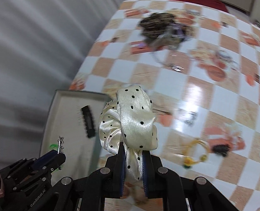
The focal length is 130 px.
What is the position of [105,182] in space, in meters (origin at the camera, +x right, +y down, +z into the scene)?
(-0.016, 0.048, 0.068)

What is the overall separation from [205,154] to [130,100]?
8.13 inches

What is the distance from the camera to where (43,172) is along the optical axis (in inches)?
5.11

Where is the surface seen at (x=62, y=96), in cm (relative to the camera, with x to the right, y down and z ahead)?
(-22.4, -3.2, 38.2)

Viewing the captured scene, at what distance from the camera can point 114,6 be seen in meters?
0.644

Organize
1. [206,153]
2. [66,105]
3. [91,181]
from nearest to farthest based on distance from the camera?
1. [91,181]
2. [206,153]
3. [66,105]

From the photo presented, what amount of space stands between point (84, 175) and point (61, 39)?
57.9cm

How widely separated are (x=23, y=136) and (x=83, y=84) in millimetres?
513

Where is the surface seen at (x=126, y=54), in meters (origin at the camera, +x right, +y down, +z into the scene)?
(-0.010, -0.146, 0.342)

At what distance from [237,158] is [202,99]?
15.5cm

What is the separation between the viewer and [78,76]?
0.385 metres

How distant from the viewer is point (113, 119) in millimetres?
137

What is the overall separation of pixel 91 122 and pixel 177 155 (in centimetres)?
21.4

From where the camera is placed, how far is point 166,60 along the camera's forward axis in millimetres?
295

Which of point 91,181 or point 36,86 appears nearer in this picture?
point 91,181

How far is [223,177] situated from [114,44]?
1.511 ft

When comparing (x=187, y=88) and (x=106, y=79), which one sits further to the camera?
(x=106, y=79)

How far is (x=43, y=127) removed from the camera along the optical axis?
57.9 centimetres

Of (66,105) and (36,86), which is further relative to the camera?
(36,86)

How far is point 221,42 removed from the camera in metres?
0.257

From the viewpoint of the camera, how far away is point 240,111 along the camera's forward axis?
20.2cm

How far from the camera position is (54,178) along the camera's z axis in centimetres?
30.3

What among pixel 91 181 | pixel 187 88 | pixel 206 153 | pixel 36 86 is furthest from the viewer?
pixel 36 86
